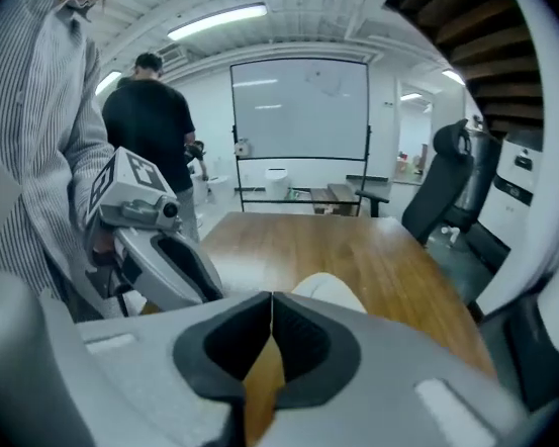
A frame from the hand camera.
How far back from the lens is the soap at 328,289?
165 mm.
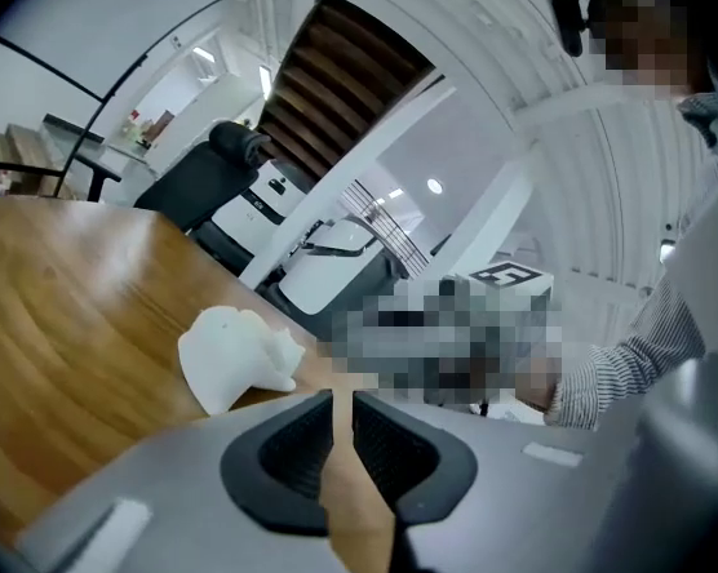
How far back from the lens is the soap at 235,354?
140 mm.
